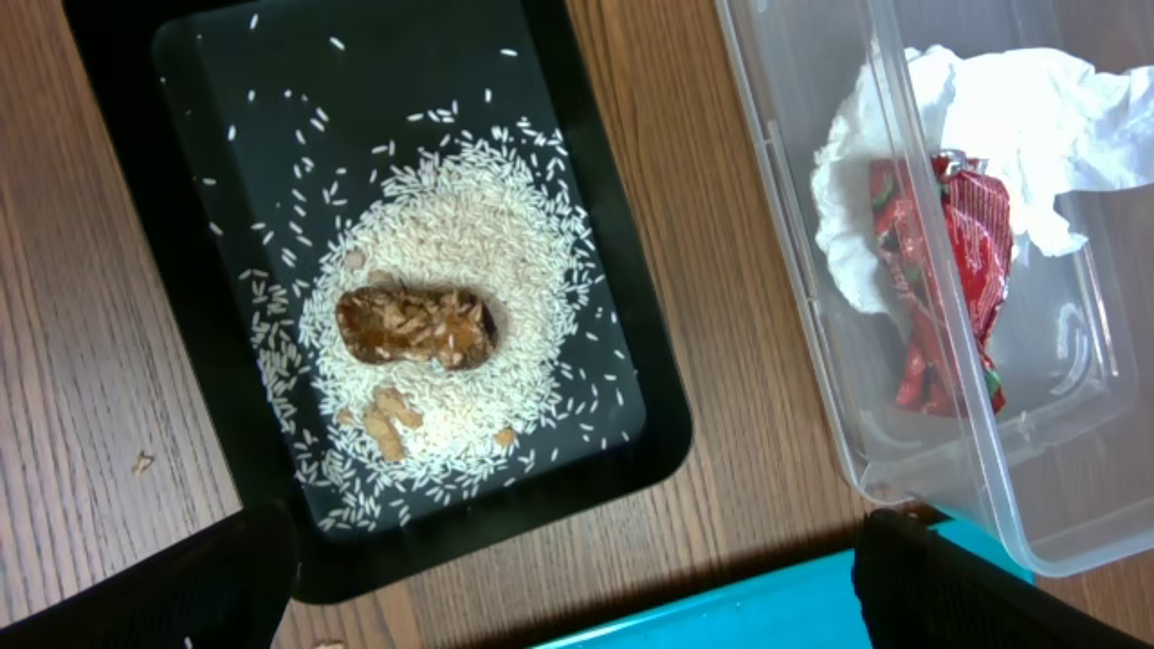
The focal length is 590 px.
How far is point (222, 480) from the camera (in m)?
0.264
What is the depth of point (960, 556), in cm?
7.5
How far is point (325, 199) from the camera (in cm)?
26.7
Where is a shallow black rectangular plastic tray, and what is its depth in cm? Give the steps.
Position in the image: (130, 33)
Endpoints: (173, 311), (611, 154)
Size in pixels = √((611 − 173)² + (311 − 154)²) = 465 px
True size ≈ 19.1 cm
Depth = focal length × true size ÷ size in pixels = 590 × 19.1 ÷ 465 = 24.2 cm
